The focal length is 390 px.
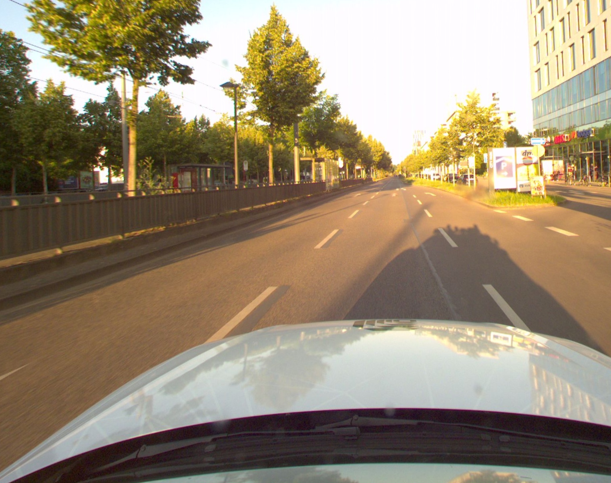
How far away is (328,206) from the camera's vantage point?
19214mm

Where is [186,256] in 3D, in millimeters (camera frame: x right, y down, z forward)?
(-2193, 230, 8254)

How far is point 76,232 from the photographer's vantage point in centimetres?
767

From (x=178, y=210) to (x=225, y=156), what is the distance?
30.9 metres

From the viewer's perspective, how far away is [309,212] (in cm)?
1627

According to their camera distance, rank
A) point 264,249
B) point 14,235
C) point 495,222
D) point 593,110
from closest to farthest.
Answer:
point 14,235
point 264,249
point 495,222
point 593,110

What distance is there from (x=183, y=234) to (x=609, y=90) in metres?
35.8

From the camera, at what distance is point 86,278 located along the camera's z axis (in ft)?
22.5

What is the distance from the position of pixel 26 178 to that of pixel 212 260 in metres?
62.4

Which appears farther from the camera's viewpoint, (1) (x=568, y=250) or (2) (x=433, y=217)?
(2) (x=433, y=217)

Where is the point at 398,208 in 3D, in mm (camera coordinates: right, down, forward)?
(4280, -1466, 17211)

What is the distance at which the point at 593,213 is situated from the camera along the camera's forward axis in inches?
442

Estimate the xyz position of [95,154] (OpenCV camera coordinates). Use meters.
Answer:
(-21.84, -9.51, 45.59)

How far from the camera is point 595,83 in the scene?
29.3 metres

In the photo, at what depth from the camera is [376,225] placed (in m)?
11.6

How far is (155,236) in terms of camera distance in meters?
9.44

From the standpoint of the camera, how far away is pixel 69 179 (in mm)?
65030

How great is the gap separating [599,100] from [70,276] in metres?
39.3

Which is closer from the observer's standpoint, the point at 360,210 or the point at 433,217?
the point at 433,217

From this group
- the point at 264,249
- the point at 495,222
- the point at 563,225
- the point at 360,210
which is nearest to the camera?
the point at 264,249

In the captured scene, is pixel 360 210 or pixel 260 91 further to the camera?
pixel 260 91

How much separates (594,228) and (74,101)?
24560 mm

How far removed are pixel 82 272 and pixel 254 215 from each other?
26.1ft
